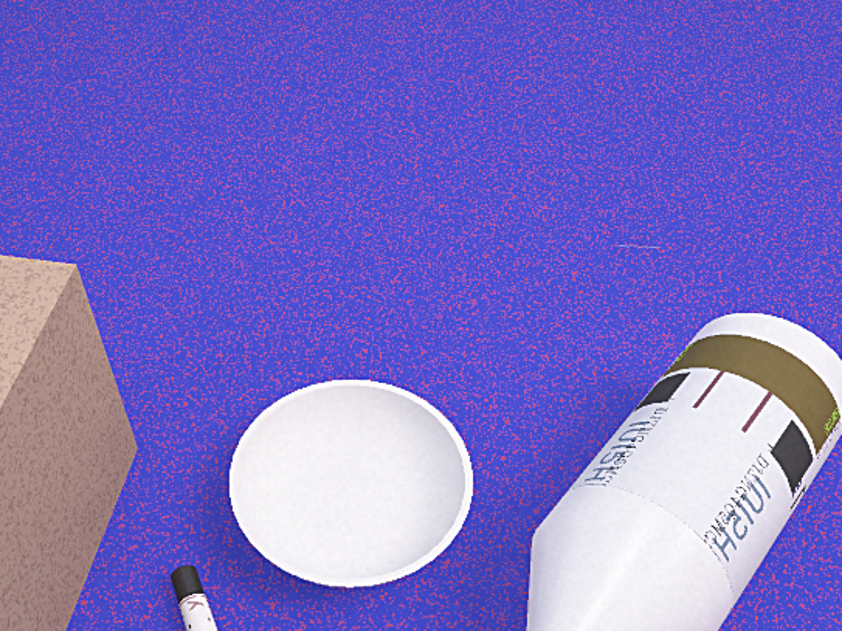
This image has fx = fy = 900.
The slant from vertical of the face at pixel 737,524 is 52 degrees.
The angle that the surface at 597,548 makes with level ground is 35 degrees.
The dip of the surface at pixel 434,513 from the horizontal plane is 41 degrees.
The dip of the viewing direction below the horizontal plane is 47 degrees.
